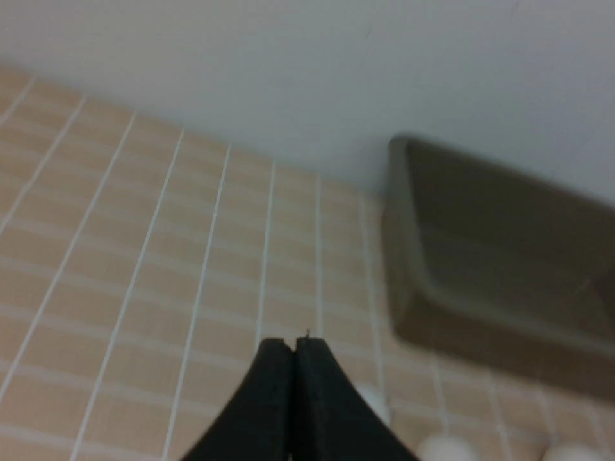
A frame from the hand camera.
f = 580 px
The surface at (409, 58) appears at a camera distance of 528mm.
In this image, the depth of the surface at (509, 189) is roughly 583mm.
The range from the camera to the surface at (257, 113) is 575mm.
Of the surface at (423, 42) and the surface at (295, 329), the camera is closer to the surface at (295, 329).
In this photo, of the surface at (325, 129) and the surface at (95, 309), the more distant one is the surface at (325, 129).
The surface at (95, 309) and the surface at (325, 129) sit about 296mm from each other.
Measured point to point, the surface at (509, 189) and the surface at (257, 113) are 260mm apart.
